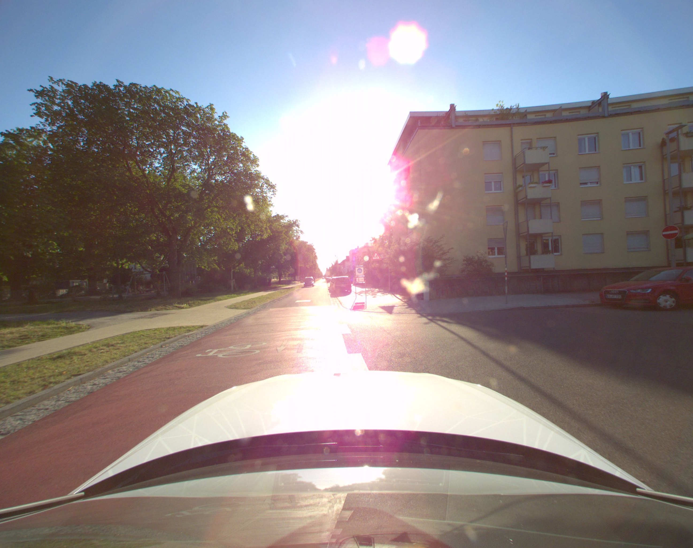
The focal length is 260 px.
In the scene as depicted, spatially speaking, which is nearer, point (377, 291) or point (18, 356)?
point (18, 356)

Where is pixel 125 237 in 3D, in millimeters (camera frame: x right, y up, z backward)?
(-14070, 2125, -16149)

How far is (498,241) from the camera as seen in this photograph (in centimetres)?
2199

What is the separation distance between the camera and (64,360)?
535cm

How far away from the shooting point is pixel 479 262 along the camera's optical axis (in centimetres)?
1959

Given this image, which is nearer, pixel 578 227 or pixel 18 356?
pixel 18 356

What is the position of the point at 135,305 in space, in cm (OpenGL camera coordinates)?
(-1254, -189, -1505)

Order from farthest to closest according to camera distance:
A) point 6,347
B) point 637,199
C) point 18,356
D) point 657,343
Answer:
point 637,199 > point 6,347 > point 18,356 > point 657,343

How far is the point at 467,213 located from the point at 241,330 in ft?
66.5

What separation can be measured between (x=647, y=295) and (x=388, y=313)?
8.56 m

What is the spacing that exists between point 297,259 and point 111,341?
47303 mm

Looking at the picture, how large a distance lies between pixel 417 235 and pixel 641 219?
17.7 metres

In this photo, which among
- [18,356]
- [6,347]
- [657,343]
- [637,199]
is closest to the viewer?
[657,343]

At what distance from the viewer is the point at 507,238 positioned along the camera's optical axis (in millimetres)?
21881

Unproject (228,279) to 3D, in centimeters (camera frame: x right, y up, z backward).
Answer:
(-1419, -79, -3007)

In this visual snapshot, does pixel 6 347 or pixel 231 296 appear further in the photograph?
pixel 231 296

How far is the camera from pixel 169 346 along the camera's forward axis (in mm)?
6412

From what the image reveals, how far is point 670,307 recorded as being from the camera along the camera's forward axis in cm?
835

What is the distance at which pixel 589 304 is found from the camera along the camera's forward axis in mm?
10352

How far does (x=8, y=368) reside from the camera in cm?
486

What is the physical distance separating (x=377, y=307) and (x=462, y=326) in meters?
5.55

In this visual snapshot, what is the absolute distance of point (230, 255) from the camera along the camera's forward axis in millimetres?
26905

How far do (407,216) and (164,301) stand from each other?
21.3 meters
